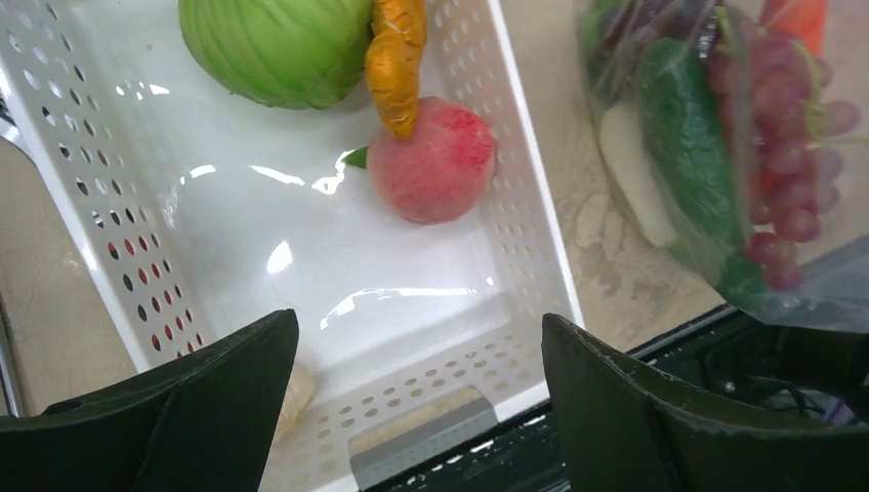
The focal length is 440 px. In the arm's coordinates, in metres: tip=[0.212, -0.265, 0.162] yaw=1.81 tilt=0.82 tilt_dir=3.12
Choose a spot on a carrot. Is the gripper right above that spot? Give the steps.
Carrot: at (800, 23)
Where the gripper would land: (365, 271)
Error right in the picture ≈ 0.188 m
Error up in the picture ≈ 0.129 m
Picture right, in the arm's axes = (cos(yaw), sin(yaw)) = (cos(1.81), sin(1.81)) = (-0.237, 0.972)
Picture up, in the arm's axes = (-sin(yaw), cos(yaw)) = (-0.972, -0.237)
Move = error right × picture right + error up × picture up = 0.188 × (-0.237, 0.972) + 0.129 × (-0.972, -0.237) = (-0.170, 0.152) m
Goal = tip + move = (0.212, -0.265) + (-0.170, 0.152) = (0.042, -0.113) m
Length of the move = √((-0.170)² + 0.152²) = 0.228 m
Lined up (within 0.02 m)? 0.228 ≥ 0.02, so no
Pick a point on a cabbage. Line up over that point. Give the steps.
Cabbage: at (279, 48)
Where the gripper would land: (365, 271)
Error right in the picture ≈ -0.048 m
Error up in the picture ≈ 0.106 m
Picture right, in the arm's axes = (cos(yaw), sin(yaw)) = (cos(1.81), sin(1.81)) = (-0.237, 0.972)
Picture up, in the arm's axes = (-sin(yaw), cos(yaw)) = (-0.972, -0.237)
Move = error right × picture right + error up × picture up = -0.048 × (-0.237, 0.972) + 0.106 × (-0.972, -0.237) = (-0.092, -0.072) m
Goal = tip + move = (0.212, -0.265) + (-0.092, -0.072) = (0.120, -0.337) m
Length of the move = √((-0.092)² + (-0.072)²) = 0.117 m
Lined up to begin with (within 0.02 m)? 0.117 ≥ 0.02, so no
